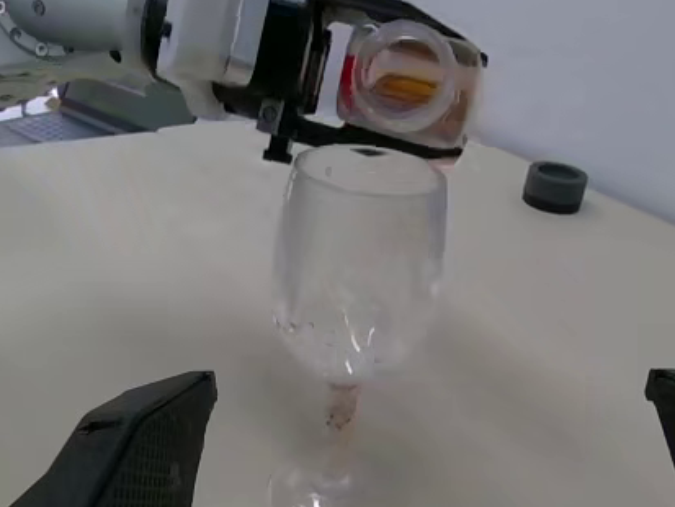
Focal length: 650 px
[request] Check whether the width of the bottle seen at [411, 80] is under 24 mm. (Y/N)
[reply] N
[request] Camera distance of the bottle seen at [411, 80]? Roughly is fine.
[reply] about 10 in
